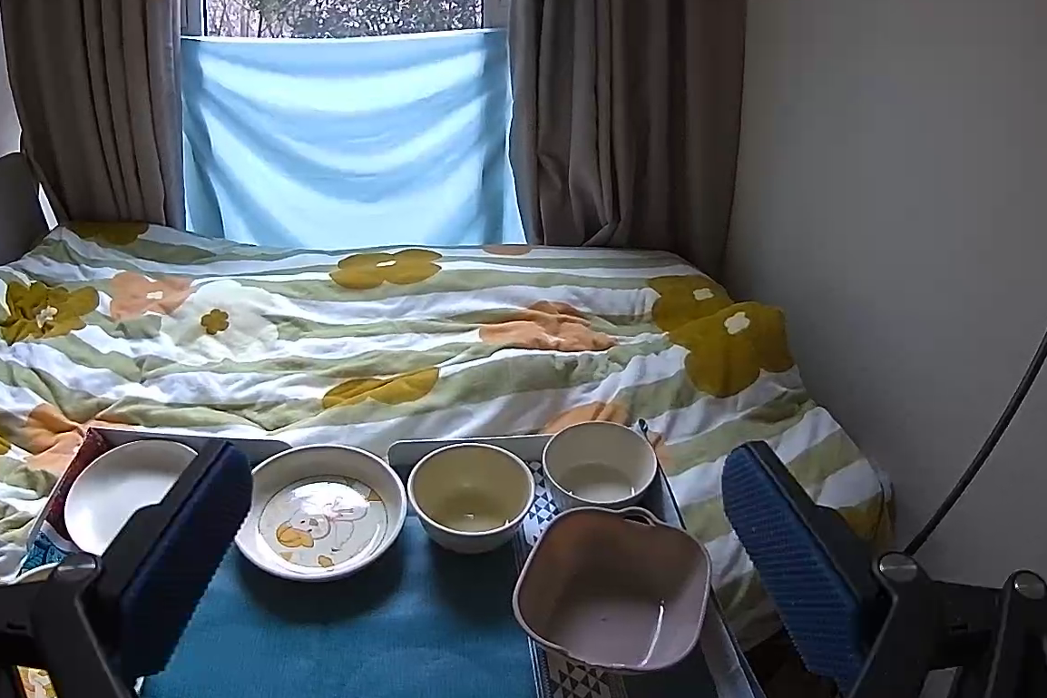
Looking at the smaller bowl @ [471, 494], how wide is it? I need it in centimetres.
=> approximately 11.3 cm
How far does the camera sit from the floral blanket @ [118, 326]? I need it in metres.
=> approximately 1.036 m
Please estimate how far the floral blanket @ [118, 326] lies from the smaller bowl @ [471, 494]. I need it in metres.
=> approximately 0.956 m
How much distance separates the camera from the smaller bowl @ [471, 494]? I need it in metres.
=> approximately 0.515 m
